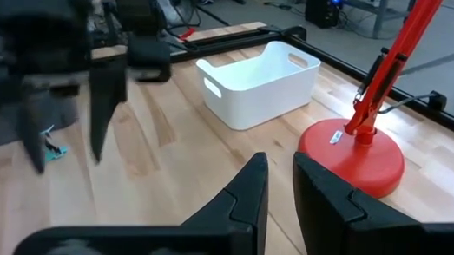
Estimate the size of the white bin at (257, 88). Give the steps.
Physical size ≈ 20.3 cm
Edge pixels: (205, 98), (317, 71)
Size in the image = √((317 - 205)² + (98 - 71)²) = 115 px
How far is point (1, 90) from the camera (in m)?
0.21
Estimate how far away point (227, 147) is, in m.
0.44
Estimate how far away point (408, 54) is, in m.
0.33
